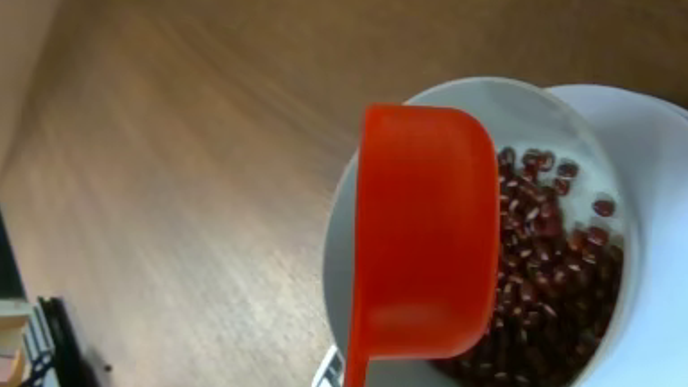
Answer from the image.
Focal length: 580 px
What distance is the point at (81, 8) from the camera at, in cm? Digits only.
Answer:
76.9
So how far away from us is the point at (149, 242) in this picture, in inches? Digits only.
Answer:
20.6
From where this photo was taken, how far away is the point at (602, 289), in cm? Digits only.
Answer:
19.4
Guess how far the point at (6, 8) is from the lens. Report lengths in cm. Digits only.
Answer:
81.0
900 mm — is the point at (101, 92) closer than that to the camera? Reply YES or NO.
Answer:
YES.
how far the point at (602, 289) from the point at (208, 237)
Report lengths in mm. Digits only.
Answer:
325
